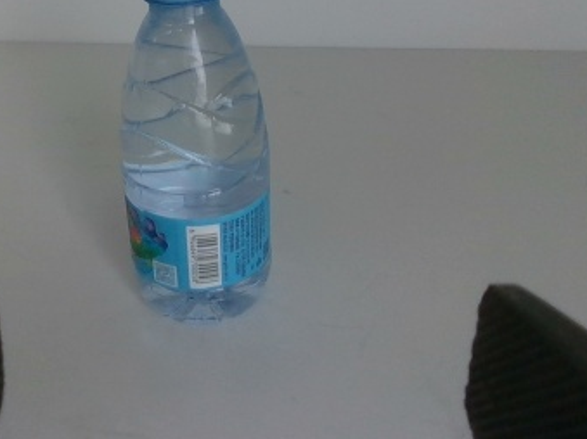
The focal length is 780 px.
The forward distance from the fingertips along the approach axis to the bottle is 195 millimetres.
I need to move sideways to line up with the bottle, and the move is 7 millimetres left.
